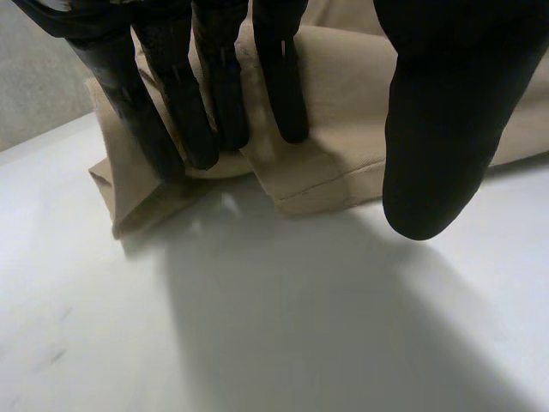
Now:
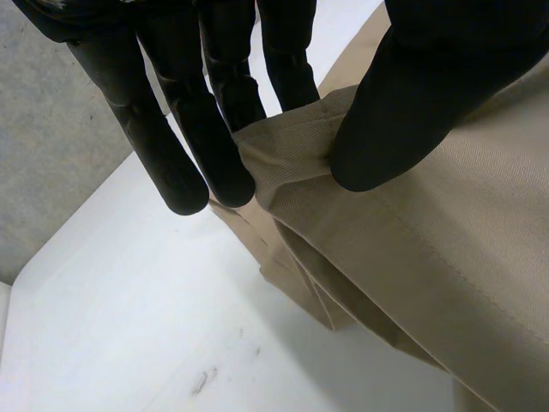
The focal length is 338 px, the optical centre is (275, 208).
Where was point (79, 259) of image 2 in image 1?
[19, 167]
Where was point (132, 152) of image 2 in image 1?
hidden
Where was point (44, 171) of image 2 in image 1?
[41, 68]
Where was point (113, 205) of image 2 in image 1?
[88, 128]
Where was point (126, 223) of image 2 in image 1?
[82, 146]
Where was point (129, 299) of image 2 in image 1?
[12, 221]
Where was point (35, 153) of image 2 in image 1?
[39, 45]
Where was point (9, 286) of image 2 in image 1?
out of view
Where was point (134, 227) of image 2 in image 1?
[85, 150]
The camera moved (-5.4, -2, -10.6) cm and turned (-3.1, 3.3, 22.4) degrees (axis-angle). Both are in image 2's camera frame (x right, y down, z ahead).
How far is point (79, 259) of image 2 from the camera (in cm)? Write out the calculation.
In image 1: (19, 167)
Lens distortion: small
Corrected for the turn = (19, 167) rotated by (3.1, -3.3, -22.4) degrees = (-12, 256)
Parallax in x = -12 - 79 = -91 px
Pixels from centre = -12 - 275 = -287 px
Depth = (focal length * move right - pixels from centre * move ahead) / parallax = (338 * (-5.4) - (-287) * (-10.6)) / (-91) = (-1825.2 - 3042.2) / (-91) = -4867.4 / (-91) = 53.5 cm
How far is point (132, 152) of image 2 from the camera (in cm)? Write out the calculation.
In image 1: hidden, so can't triangulate
Depth by eye ≈ 71.0 cm
